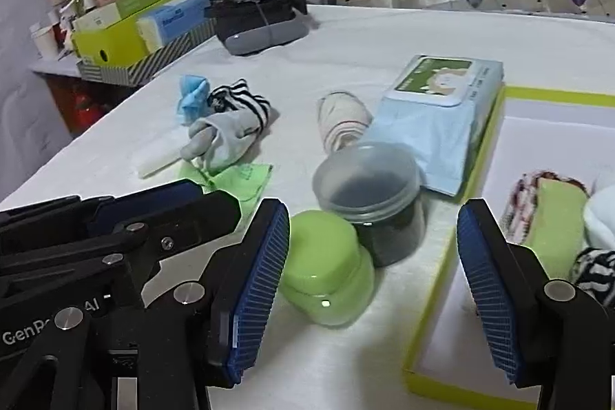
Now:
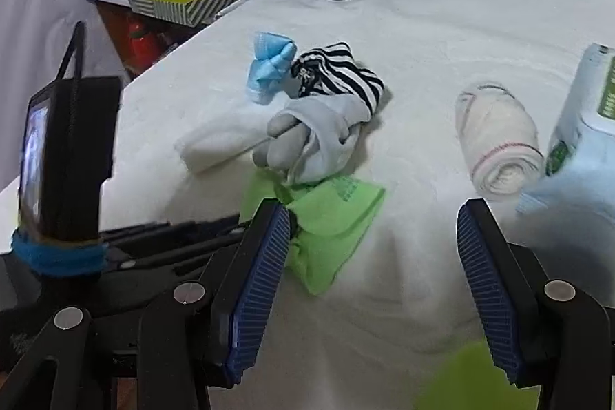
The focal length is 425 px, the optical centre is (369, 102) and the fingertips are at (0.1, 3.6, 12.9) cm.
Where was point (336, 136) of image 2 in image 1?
[233, 133]
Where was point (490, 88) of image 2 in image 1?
[337, 93]
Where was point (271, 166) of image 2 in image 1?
[192, 158]
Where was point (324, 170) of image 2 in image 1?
[227, 156]
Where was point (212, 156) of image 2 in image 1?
[153, 164]
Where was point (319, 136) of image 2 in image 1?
[222, 133]
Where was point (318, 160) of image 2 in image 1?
[223, 149]
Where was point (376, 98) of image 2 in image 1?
[265, 113]
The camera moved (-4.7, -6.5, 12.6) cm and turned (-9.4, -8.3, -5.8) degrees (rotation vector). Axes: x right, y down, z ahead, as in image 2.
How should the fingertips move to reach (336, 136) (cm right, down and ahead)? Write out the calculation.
Same point in image 1: (233, 133)
Lens distortion: small
Without the rotation = (233, 133) rotated by (9.4, 8.3, 5.8) degrees = (299, 53)
Parallax in y = 53 - 136 = -83 px
Pixels from centre = 53 - 102 = -49 px
Depth = (focal length * move down - pixels from centre * move ahead) / parallax = (425 * (-6.5) - (-49) * 12.6) / (-83) = (-2762.5 - (-617.4)) / (-83) = -2145.1 / (-83) = 25.8 cm
Right of the camera = (x - centre x) * depth / focal length = (336 - 369) * 25.8 / 425 = -2.0 cm
Down from the camera = (y - centre y) * depth / focal length = (136 - 102) * 25.8 / 425 = 2.1 cm
Offset = (right, down, depth) - fingertips = (-2.0, 2.1, 25.8) - (0.1, 3.6, 12.9) = (-2.1, -1.5, 12.9) cm
Between the fingers? no
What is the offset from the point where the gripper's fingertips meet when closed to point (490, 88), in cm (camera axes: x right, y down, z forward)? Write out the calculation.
Same point in image 1: (337, 93)
Lens distortion: small
Without the rotation = (337, 93) rotated by (9.4, 8.3, 5.8) degrees = (403, 22)
Parallax in x = 403 - 490 = -87 px
Pixels from centre = 403 - 369 = 34 px
Depth = (focal length * move right - pixels from centre * move ahead) / parallax = (425 * (-4.7) - 34 * 12.6) / (-87) = (-1997.5 - 428.4) / (-87) = -2425.9 / (-87) = 27.9 cm
Right of the camera ≈ 8.1 cm
Down from the camera ≈ -1.0 cm
Offset = (right, down, depth) - fingertips = (8.1, -1.0, 27.9) - (0.1, 3.6, 12.9) = (8.0, -4.6, 15.0) cm
Between the fingers? no
